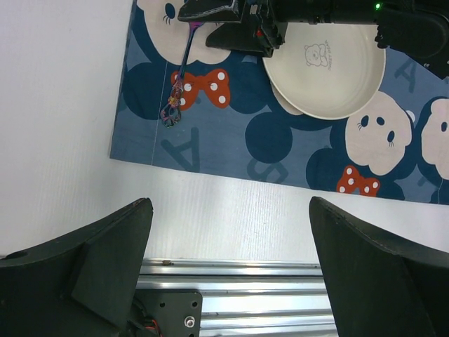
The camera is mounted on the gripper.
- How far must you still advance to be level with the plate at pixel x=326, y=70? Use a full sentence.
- Only counting the approach direction, the plate at pixel x=326, y=70 is forward of the fingertip plane by 30cm.
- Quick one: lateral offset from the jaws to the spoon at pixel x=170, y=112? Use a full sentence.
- Laterally, the spoon at pixel x=170, y=112 lies away from the gripper tips by 8cm left.
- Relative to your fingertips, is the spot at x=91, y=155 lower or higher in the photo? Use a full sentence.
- The spot at x=91, y=155 is higher in the photo.
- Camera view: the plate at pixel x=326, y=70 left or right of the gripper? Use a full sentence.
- Compared with the jaws, the plate at pixel x=326, y=70 is off to the right.
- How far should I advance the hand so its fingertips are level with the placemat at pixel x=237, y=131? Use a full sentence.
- Counting only the direction the gripper points, the placemat at pixel x=237, y=131 is ahead of the jaw tips by 20cm.
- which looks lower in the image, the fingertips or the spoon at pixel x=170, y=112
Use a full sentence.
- In the image, the fingertips appear lower than the spoon at pixel x=170, y=112.
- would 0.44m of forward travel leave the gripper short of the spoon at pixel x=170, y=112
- No
